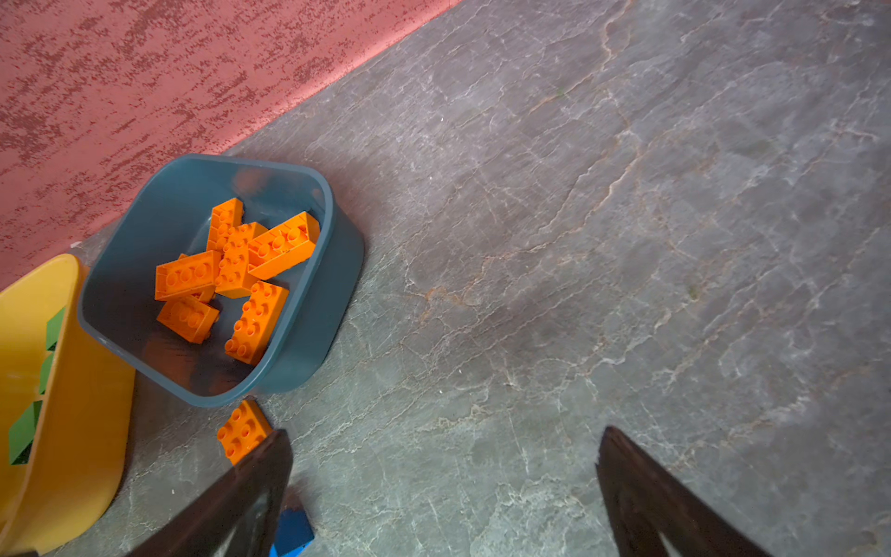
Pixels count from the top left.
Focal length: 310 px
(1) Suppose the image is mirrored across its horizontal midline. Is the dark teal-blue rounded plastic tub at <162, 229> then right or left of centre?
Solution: Left.
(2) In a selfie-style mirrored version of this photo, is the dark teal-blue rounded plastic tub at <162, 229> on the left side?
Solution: No.
